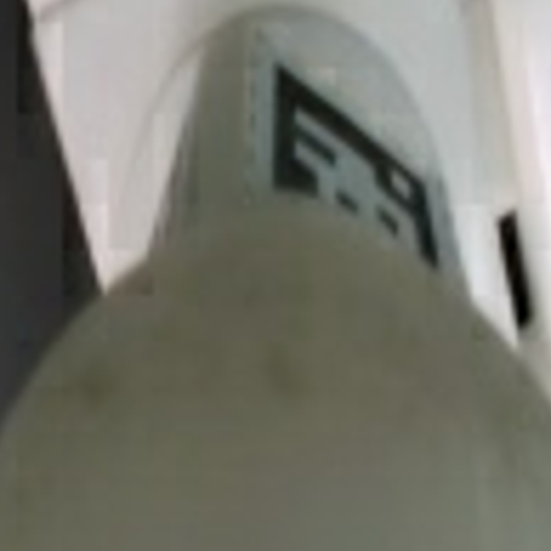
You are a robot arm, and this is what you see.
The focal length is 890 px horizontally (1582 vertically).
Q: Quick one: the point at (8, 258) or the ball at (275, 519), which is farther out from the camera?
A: The point at (8, 258) is the more distant one.
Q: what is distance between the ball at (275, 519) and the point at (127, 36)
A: Approximately 67 mm.
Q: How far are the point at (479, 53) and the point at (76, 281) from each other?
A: approx 91 mm
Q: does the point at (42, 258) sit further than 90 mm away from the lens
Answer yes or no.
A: yes
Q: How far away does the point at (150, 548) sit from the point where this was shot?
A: It's roughly 64 mm from the lens.
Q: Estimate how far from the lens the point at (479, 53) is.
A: The camera is 180 mm from the point at (479, 53).
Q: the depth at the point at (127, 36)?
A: Looks like 121 mm.
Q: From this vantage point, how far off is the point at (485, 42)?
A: 178 mm from the camera.
